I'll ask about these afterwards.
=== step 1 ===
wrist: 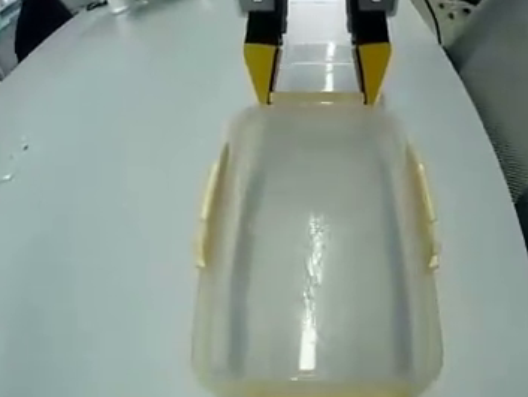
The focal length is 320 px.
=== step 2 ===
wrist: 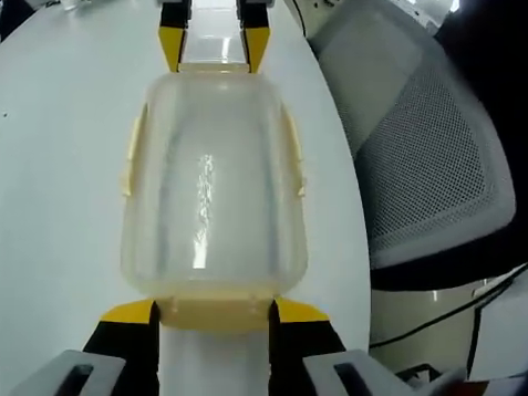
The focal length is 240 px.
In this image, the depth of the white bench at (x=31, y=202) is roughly 18.1 centimetres.
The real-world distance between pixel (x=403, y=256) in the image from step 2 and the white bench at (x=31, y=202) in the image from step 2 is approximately 43.9 centimetres.
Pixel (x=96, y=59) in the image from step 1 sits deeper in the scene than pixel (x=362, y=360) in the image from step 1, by 38.2 centimetres.
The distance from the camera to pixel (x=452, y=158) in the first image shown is 24.5 centimetres.
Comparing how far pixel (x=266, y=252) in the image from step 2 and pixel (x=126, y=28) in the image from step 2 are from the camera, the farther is pixel (x=126, y=28) in the image from step 2.
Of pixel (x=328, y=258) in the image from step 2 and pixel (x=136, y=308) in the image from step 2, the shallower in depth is pixel (x=136, y=308) in the image from step 2.
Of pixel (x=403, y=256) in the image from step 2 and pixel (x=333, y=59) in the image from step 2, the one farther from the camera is pixel (x=333, y=59) in the image from step 2.
